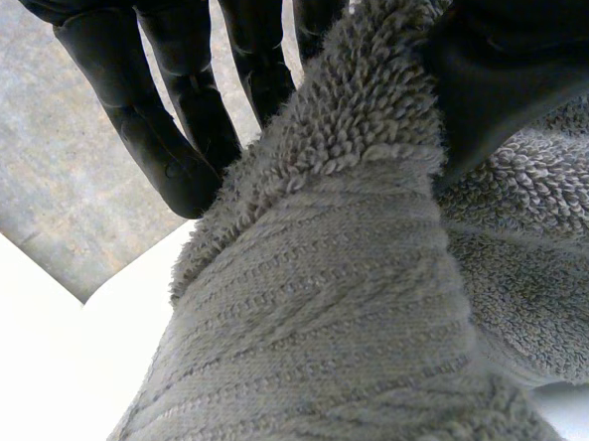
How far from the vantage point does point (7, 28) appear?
0.559 metres

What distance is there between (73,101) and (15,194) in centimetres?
17.4

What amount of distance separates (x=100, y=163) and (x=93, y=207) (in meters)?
0.076

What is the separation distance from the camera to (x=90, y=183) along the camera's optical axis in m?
0.655

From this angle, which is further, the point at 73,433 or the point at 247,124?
the point at 247,124

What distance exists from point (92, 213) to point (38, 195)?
3.28 inches

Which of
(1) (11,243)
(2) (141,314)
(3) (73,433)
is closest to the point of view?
(3) (73,433)

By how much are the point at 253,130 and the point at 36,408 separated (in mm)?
516

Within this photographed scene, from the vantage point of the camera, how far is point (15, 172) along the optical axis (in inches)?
24.21

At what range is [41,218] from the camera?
2.120ft

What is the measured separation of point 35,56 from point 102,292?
38.3 cm

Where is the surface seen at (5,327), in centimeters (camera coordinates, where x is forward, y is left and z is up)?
(50.5, 37.0, -13.7)

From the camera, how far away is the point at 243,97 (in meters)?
0.696

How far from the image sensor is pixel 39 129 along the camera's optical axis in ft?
1.996

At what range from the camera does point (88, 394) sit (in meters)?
0.453

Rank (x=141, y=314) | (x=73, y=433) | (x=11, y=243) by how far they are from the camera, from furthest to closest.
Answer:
(x=11, y=243) → (x=141, y=314) → (x=73, y=433)

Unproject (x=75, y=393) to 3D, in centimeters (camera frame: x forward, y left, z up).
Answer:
(46.6, 25.9, -20.5)

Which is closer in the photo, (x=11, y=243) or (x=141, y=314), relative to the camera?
(x=141, y=314)

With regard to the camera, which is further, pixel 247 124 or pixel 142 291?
pixel 247 124

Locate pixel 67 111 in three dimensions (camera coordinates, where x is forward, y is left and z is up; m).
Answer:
(0.613, 0.355, 0.170)

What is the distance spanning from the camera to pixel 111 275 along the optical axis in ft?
2.324

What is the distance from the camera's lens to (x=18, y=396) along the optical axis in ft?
1.472

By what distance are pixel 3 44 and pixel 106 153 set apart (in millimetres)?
196
